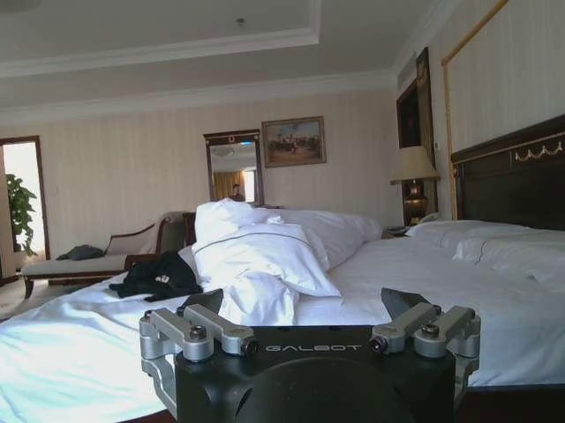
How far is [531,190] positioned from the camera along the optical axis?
179.2cm

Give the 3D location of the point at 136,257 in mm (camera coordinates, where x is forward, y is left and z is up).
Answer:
(2673, 1133, -326)

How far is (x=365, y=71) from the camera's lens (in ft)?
14.176

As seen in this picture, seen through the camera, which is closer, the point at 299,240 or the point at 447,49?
the point at 299,240

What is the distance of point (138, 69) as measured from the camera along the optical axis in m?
3.696

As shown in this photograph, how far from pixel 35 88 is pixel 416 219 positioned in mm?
4404

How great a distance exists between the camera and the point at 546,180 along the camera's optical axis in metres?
1.680

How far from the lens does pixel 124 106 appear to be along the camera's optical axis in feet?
14.963

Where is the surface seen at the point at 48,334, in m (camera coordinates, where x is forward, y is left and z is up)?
(0.915, 0.621, -0.316)

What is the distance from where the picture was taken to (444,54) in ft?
9.267

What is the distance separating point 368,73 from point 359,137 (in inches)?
31.86

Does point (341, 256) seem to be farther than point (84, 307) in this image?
Yes

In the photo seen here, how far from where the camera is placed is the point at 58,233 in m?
4.658

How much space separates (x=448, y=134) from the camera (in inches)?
111.76

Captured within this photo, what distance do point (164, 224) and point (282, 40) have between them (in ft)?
7.531

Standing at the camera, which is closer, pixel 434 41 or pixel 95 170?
pixel 434 41

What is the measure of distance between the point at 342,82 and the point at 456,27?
6.211ft
